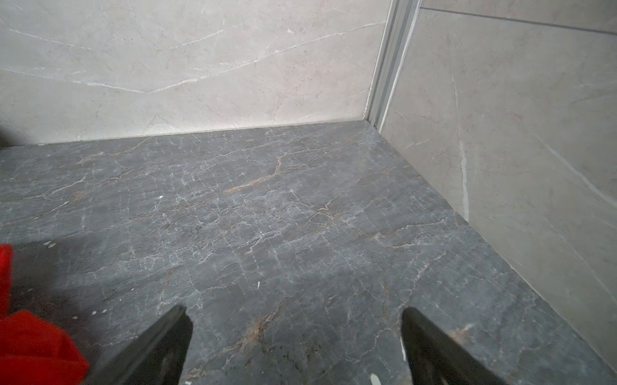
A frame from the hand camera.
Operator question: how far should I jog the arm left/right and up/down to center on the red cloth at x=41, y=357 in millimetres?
150 mm to the left; 53 mm down

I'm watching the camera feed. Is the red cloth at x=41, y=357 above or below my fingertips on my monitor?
Below

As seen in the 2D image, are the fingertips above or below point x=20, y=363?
Above

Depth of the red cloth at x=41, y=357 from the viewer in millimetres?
About 128 mm

